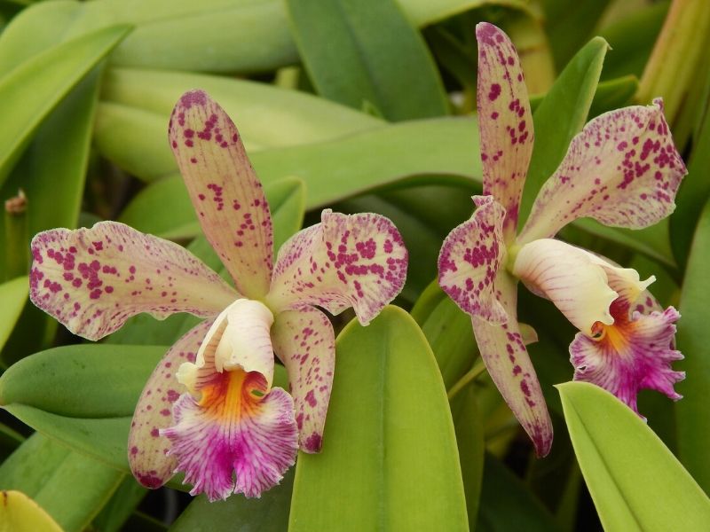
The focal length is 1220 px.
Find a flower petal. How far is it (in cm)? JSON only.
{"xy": [502, 121], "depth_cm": 26.0}
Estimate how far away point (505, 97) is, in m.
0.258
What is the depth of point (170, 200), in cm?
35.0
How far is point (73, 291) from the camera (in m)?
0.258
